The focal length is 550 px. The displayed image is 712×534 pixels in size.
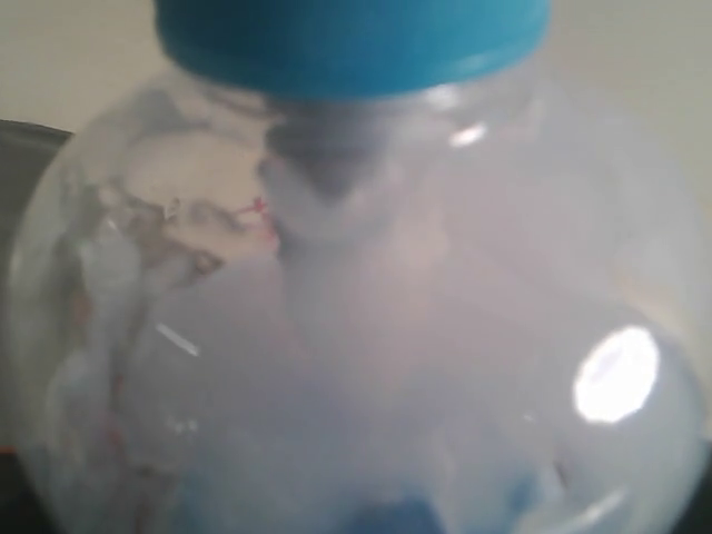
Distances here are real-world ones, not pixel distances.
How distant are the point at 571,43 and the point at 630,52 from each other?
45mm

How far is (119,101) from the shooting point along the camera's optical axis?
0.34 metres

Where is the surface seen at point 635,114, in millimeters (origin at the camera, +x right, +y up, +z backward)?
(236, 110, -464)

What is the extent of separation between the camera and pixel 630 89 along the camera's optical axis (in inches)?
17.91

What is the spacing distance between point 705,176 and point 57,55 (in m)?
0.52

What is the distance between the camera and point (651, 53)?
0.43 metres

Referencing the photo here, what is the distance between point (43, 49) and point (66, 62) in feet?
0.06

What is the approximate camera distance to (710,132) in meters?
0.45

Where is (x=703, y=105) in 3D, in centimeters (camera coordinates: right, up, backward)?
(27.9, 11.2, -44.2)

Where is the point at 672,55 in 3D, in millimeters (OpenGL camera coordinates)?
(246, 147, -428)

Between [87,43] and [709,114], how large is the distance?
47.4 cm

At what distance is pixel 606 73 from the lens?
453 mm

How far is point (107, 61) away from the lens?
1.228ft

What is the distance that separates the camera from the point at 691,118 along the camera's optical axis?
452 mm

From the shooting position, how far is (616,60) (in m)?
0.44

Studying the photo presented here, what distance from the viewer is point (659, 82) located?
44.4 centimetres
